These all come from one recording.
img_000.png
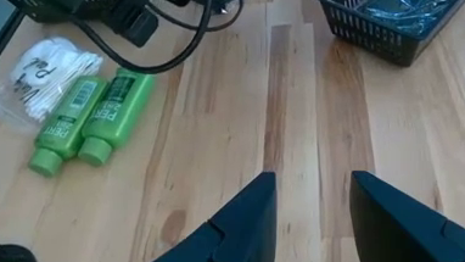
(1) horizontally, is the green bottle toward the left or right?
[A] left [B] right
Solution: [A]
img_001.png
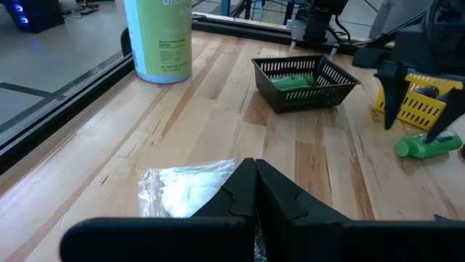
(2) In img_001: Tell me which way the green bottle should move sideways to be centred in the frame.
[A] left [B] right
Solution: [A]
